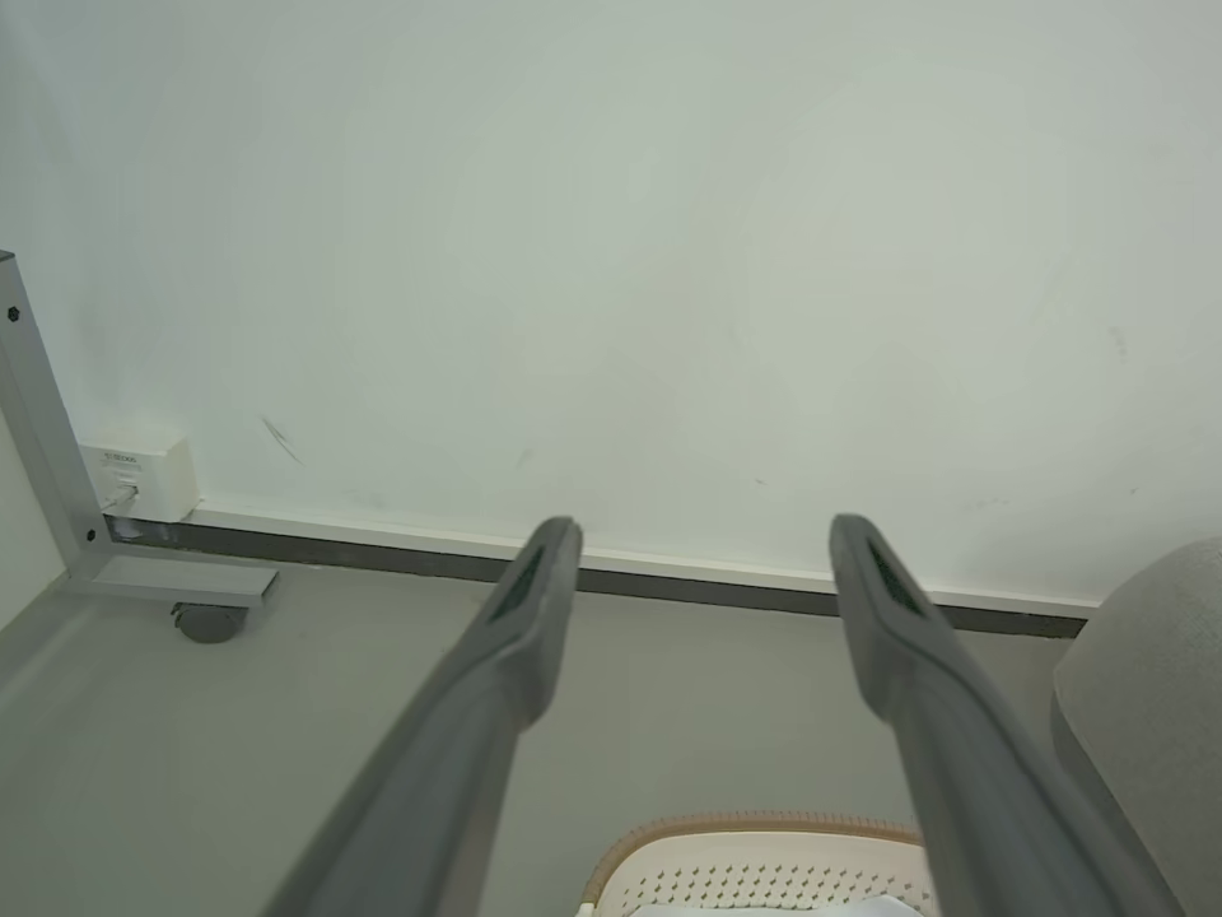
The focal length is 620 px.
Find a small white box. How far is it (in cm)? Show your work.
Position in the image: (136, 460)
Endpoints: (131, 431), (151, 520)
Size in the image = √((151 - 131)² + (520 - 431)²) = 91 px
True size ≈ 10.0 cm
Distance from the camera = focal length × true size / size in the image = 620 × 10.0 / 91 = 68.1 cm
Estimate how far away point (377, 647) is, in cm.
68.1
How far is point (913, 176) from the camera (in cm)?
57.8
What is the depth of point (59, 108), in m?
0.507
